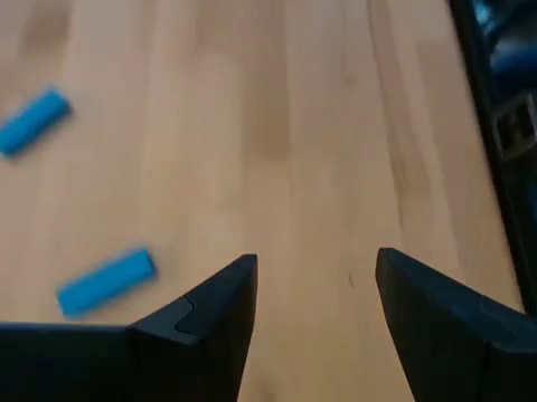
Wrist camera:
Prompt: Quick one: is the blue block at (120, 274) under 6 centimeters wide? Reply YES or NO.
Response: YES

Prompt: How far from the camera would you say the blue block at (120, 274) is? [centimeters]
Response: around 29.2 centimeters

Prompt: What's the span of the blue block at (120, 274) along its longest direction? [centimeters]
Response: around 7.8 centimeters

